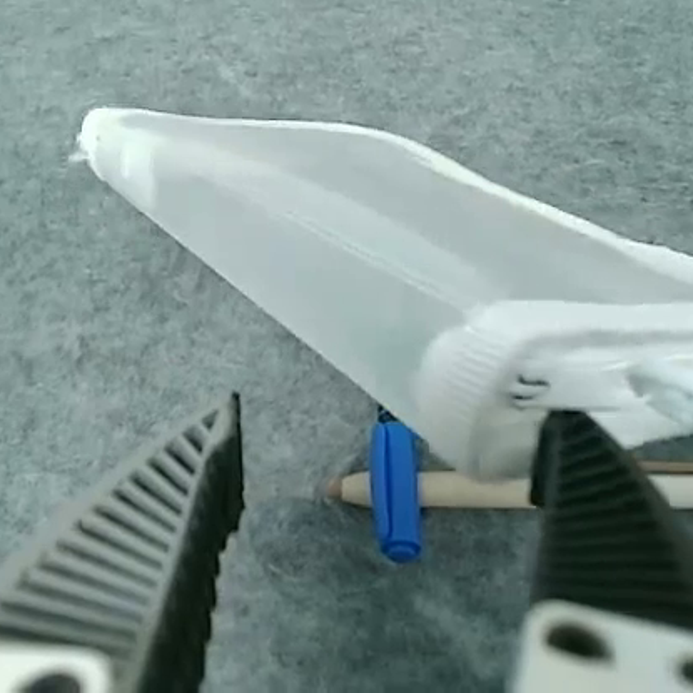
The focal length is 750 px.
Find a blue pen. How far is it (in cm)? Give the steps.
Position in the image: (393, 490)
Endpoints: (372, 487), (417, 484)
Size in pixels = √((417 - 372)² + (487 - 484)²) = 45 px
True size ≈ 1.3 cm
Distance = focal length × true size / size in pixels = 750 × 1.3 / 45 = 21.7 cm
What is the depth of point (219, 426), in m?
0.118
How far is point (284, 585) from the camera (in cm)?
20.4
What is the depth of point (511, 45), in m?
0.359
